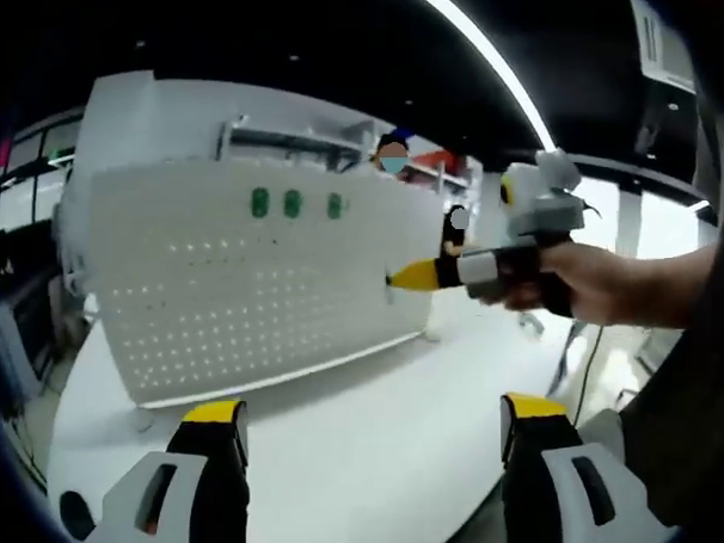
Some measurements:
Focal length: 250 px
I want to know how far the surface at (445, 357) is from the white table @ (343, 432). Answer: about 32.3 cm
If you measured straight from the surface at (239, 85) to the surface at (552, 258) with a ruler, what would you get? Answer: about 318.4 cm
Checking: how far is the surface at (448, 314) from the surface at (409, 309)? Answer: about 28.1 cm
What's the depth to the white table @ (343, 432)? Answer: about 32.2 cm
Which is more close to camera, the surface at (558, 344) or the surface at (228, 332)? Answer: the surface at (228, 332)
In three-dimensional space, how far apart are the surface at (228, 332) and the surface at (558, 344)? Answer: about 87.9 cm
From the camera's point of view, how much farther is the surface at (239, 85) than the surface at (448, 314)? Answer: about 120.0 cm
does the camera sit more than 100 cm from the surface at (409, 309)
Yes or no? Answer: no
